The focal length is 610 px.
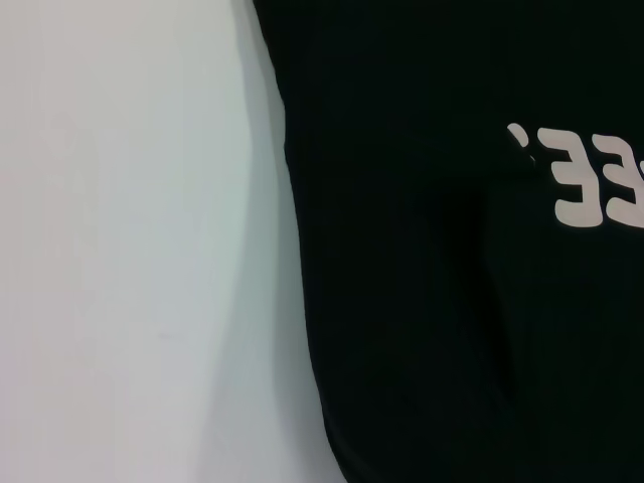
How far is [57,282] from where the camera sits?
0.613ft

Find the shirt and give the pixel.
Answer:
(392,252)

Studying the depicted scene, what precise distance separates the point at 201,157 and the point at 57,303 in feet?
0.235

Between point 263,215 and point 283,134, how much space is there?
0.038m

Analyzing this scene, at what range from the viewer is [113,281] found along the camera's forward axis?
0.638ft

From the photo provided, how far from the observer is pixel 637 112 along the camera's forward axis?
1.164 ft

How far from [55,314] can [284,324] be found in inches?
2.92

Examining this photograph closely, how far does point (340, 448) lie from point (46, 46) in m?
0.167

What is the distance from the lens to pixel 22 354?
176mm

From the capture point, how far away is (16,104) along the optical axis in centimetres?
19.8

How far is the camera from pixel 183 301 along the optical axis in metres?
0.202

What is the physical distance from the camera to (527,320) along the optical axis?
25.6cm

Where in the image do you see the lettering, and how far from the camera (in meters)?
(594,187), 0.314 meters

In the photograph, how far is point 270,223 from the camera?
0.227 m

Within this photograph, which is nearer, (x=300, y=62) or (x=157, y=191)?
(x=157, y=191)

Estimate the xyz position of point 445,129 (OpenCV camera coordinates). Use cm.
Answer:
(5.9, -5.3, 27.9)

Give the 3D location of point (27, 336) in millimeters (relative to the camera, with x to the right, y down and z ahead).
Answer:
(-83, 26, 178)

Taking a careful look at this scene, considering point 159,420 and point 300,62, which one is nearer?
point 159,420

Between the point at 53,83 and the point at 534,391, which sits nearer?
the point at 53,83
